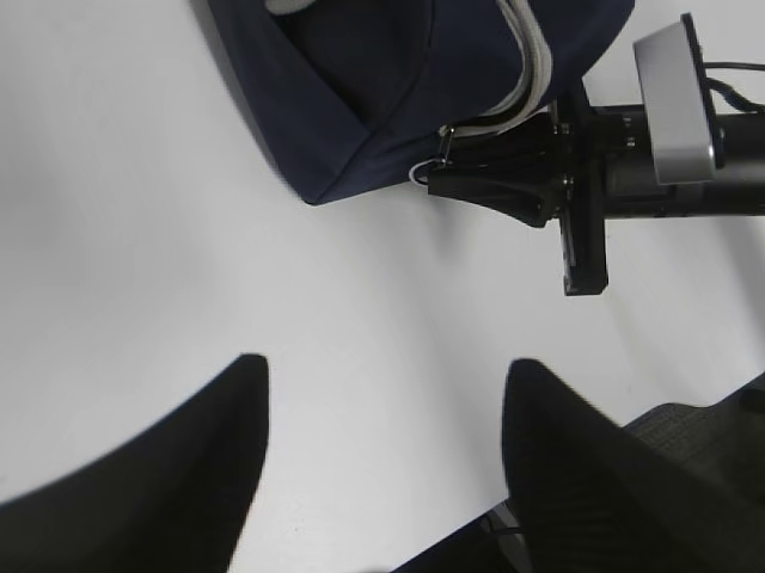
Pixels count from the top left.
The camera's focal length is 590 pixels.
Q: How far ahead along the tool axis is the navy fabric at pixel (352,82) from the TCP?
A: approx. 0.188 m
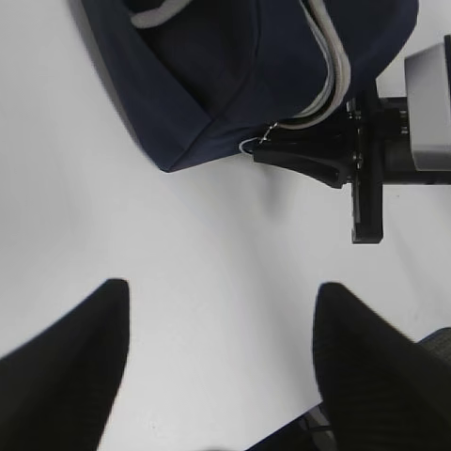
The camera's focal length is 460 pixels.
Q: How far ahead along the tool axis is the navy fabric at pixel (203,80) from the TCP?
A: approx. 0.183 m
